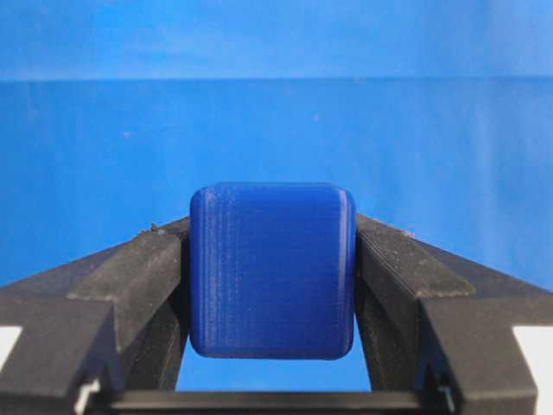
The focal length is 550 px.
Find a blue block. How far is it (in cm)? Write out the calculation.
Location: (273, 244)
Opposite edges: (271, 358), (273, 183)
Size in the image = √((273 - 271)² + (358 - 183)²) = 175 px
True size ≈ 4.0 cm
Depth = focal length × true size / size in the image = 550 × 4.0 / 175 = 12.6 cm
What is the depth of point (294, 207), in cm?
12.6
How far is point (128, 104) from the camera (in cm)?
38.1
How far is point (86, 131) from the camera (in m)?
0.382
